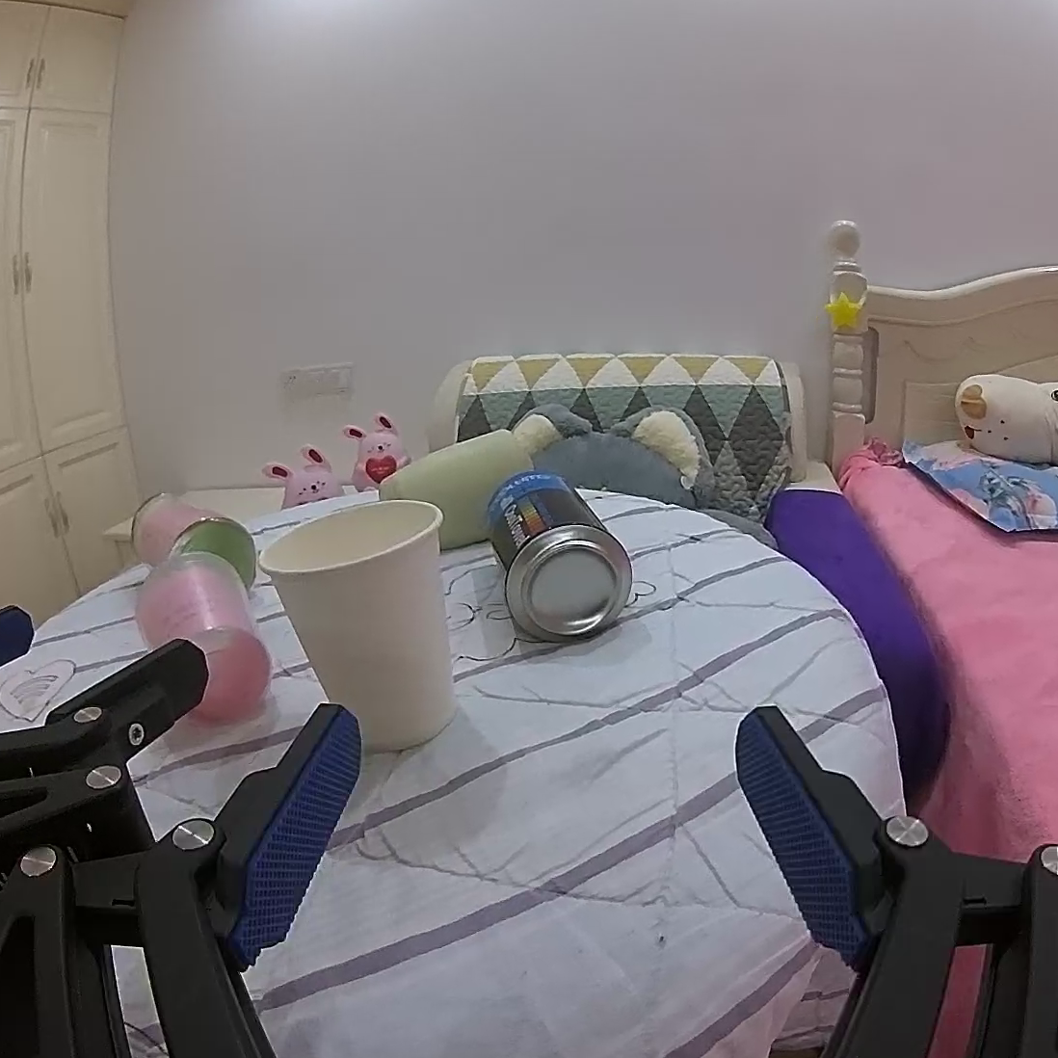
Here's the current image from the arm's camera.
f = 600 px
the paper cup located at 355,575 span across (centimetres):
5.7
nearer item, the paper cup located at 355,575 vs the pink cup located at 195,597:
paper cup
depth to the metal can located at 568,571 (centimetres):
28.7
